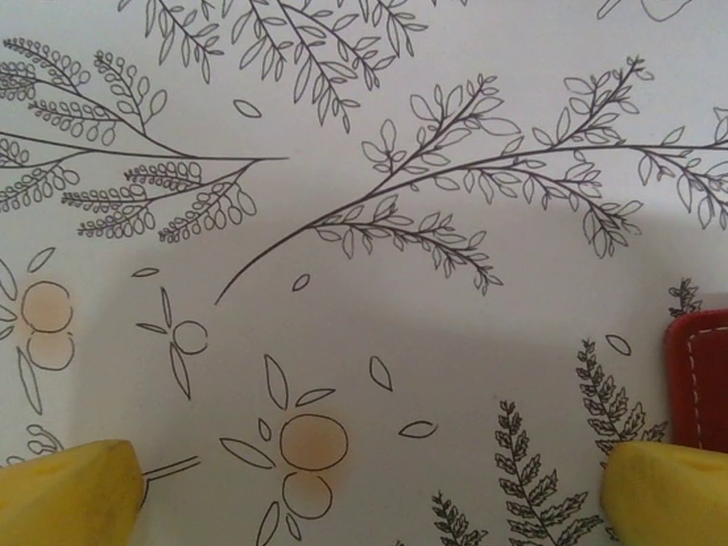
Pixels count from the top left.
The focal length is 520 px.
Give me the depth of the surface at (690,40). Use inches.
3 in
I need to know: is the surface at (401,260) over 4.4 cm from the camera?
yes
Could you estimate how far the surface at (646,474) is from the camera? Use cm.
8 cm
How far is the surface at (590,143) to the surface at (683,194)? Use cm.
2 cm
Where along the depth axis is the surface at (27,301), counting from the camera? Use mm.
102 mm
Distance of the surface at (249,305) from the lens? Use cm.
10 cm
